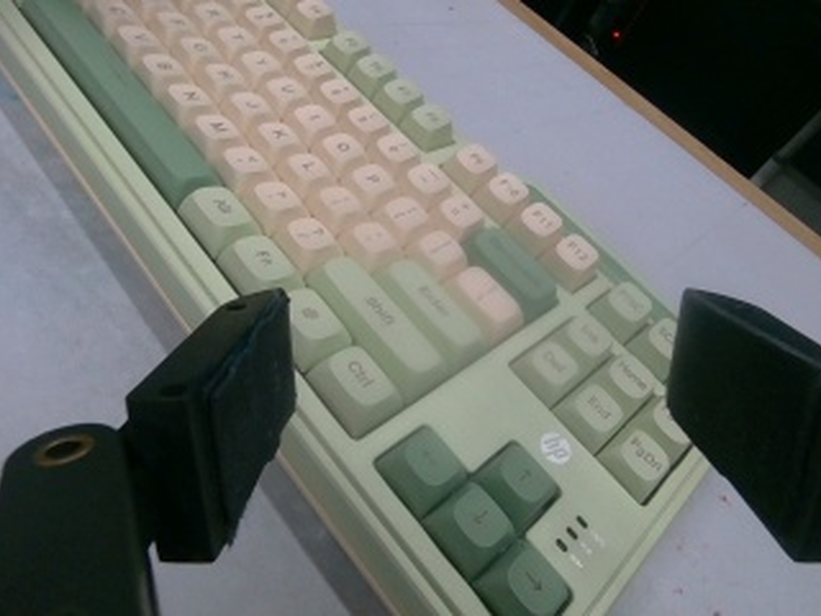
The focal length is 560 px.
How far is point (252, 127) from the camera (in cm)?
20.3
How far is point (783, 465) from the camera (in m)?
0.07
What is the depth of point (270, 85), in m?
0.22
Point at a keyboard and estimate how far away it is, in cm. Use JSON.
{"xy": [493, 463], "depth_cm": 15.3}
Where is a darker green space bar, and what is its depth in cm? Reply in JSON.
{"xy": [165, 152], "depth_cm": 18.0}
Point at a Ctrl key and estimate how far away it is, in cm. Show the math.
Location: (350, 381)
Edges: (331, 357), (381, 423)
Size in the image = √((381 - 331)² + (423 - 357)²) = 83 px
Actual size ≈ 2.2 cm
Depth = focal length · actual size / size in the image = 560 · 2.2 / 83 = 14.8 cm
